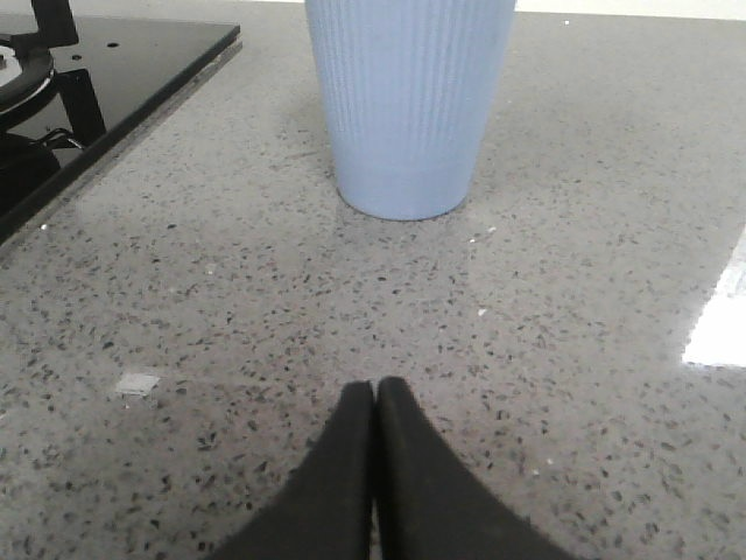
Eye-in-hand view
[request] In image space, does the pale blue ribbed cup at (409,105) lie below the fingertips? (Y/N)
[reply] N.
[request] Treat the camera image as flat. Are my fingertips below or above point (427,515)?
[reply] Above.
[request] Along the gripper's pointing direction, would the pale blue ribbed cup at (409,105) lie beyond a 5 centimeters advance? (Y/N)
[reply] Y.
